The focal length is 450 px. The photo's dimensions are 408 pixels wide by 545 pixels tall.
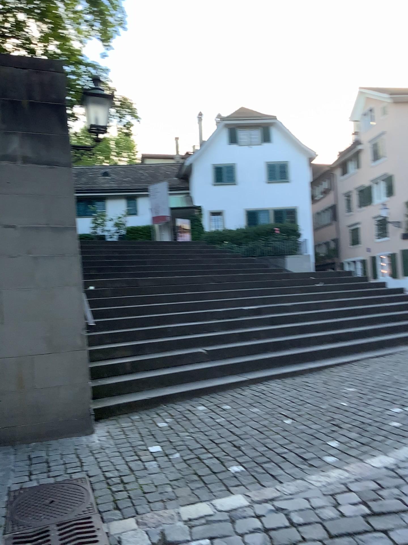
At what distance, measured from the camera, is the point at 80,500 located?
2.83 m

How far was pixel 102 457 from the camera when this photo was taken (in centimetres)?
348

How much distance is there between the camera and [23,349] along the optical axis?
398 centimetres

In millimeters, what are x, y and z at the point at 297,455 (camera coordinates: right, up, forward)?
(709, -1417, 3391)

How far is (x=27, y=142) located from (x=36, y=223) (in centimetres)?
76

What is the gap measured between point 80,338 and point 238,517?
7.21 feet

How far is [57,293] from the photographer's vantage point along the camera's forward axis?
4125 mm

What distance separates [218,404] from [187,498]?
1768mm

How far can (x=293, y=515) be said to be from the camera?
254cm

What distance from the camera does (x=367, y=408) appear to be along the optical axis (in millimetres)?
4176

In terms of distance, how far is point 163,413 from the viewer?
14.5ft

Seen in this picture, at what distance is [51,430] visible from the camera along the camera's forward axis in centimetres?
396

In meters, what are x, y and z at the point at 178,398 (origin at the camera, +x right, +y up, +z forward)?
(-0.26, -1.39, 4.78)

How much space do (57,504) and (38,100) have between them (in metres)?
3.40

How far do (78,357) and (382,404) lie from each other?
285 centimetres

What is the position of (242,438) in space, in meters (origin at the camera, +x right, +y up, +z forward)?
(0.33, -1.43, 3.76)

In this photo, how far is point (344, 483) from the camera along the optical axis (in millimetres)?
2900
